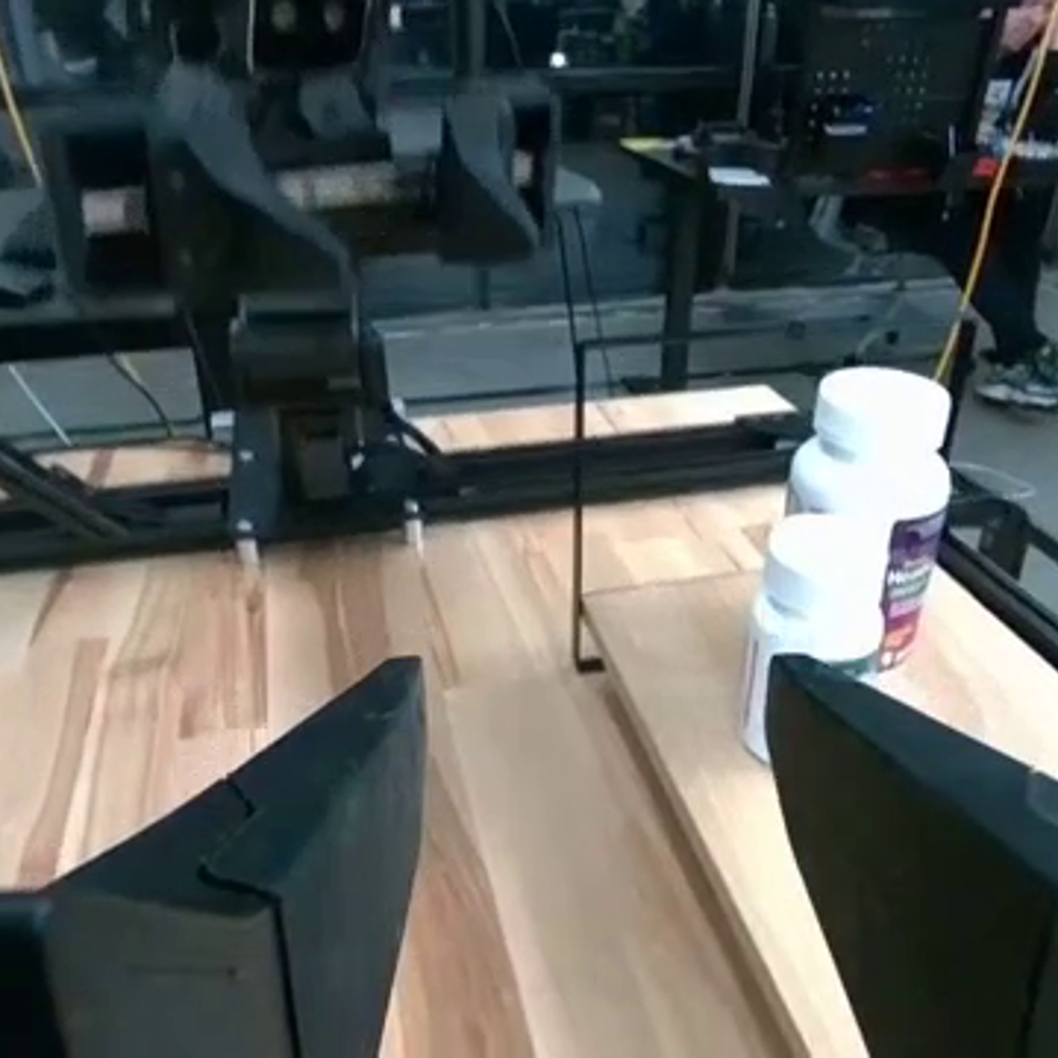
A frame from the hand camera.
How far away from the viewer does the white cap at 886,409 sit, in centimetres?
Roughly 38 centimetres from the viewpoint.
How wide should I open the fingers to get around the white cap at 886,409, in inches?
I'd say 2 inches.
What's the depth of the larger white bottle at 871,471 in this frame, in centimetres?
Depth: 38 centimetres.
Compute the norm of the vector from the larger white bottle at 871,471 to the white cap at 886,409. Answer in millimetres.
roughly 25 millimetres
